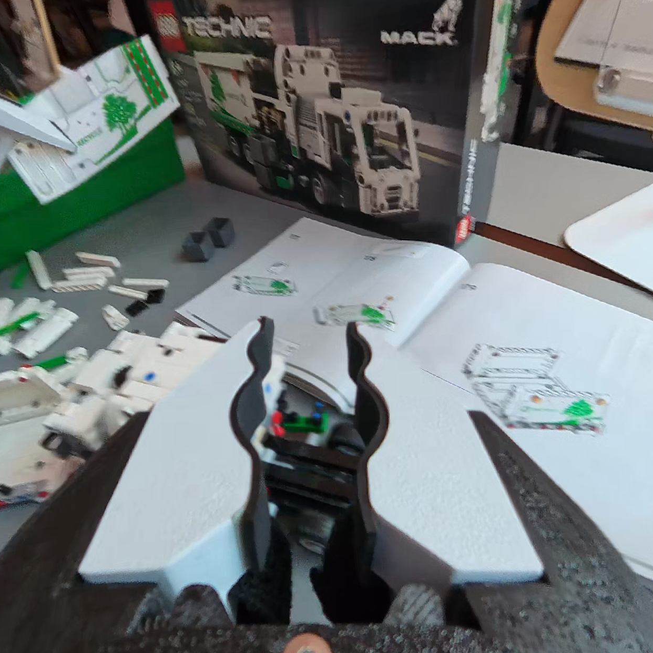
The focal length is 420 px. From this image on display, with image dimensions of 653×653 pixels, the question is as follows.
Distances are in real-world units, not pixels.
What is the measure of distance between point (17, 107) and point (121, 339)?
220mm

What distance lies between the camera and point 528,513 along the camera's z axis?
69 mm

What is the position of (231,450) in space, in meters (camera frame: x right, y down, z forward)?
(-0.019, 0.025, 0.081)

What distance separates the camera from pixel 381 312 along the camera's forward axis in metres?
0.32

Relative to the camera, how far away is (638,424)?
248mm

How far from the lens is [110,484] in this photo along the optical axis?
73mm

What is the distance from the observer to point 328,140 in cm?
40.5

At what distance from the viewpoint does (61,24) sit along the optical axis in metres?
4.29

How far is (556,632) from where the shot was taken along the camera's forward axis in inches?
2.07

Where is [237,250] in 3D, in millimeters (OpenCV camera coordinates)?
(-94, -75, 449)

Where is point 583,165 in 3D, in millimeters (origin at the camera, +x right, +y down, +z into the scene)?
(269, -165, 475)

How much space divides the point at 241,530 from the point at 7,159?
1.345 ft

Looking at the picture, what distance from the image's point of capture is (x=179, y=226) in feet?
1.65

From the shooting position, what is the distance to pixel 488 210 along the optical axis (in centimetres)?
41.9
